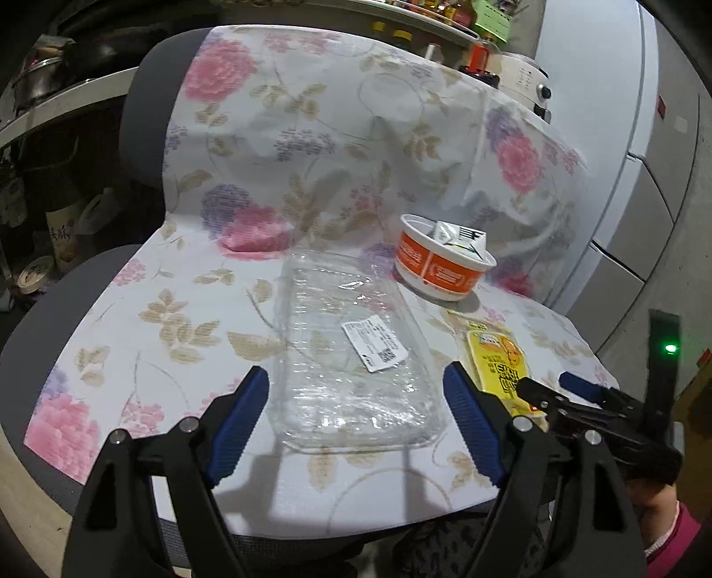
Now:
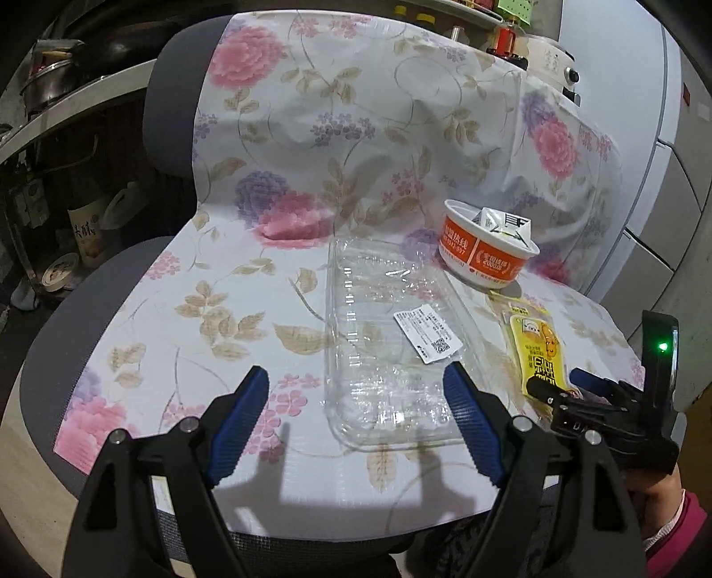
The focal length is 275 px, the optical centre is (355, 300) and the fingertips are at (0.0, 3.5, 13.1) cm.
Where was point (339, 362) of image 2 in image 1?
[284, 368]
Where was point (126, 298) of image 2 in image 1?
[94, 302]
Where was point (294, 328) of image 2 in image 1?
[246, 336]
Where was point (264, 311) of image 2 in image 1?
[219, 319]
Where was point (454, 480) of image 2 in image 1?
[394, 485]
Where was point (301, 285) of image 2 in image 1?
[256, 295]
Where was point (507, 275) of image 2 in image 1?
[461, 287]
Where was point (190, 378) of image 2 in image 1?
[148, 379]
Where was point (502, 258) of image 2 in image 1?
[456, 270]
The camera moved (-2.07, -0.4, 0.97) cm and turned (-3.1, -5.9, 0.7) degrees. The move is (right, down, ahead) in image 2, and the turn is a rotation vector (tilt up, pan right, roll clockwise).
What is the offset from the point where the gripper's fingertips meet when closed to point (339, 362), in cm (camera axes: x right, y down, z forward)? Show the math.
Same point in image 1: (284, 368)
Lens distortion: too large to triangulate
Depth by eye ~ 20.8 cm
Right of the camera = (x - centre x) * depth / focal length = (339 - 355) * 20.8 / 275 = -1.2 cm
Down from the camera = (y - centre y) * depth / focal length = (362 - 300) * 20.8 / 275 = 4.7 cm
Offset = (right, down, depth) - fingertips = (-1.2, 4.7, 20.8) - (0.0, 3.5, 13.1) = (-1.2, 1.2, 7.7) cm
Between the fingers? no
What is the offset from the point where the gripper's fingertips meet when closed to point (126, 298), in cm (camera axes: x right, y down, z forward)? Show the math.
Same point in image 1: (94, 302)
Lens distortion: too large to triangulate
Depth by eye ~ 21.7 cm
Right of the camera ~ -24.4 cm
Down from the camera ~ -0.2 cm
Offset = (right, down, depth) - fingertips = (-24.4, -0.2, 21.7) - (0.0, 3.5, 13.1) = (-24.4, -3.7, 8.6) cm
Between the fingers? no
